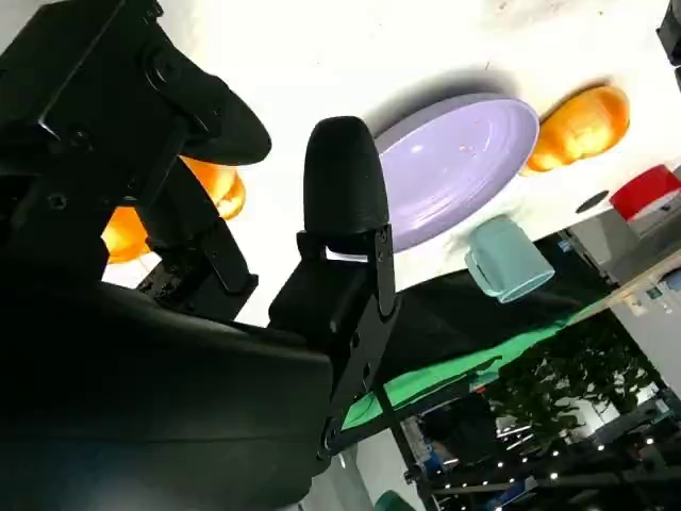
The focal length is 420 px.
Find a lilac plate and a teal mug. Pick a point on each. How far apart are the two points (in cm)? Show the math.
Lilac plate: at (450, 157), depth: about 35.2 cm
Teal mug: at (504, 261), depth: about 51.7 cm
Difference in the image plane: about 14.2 cm
Depth difference = 51.7 - 35.2 = 16.5 cm
Straight-line distance = sqrt(difference in the image plane^2 + depth difference^2) = sqrt(14.2^2 + 16.5^2) = 21.8 cm
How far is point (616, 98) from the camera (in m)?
0.348
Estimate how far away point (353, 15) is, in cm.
19.8
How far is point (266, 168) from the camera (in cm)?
27.2
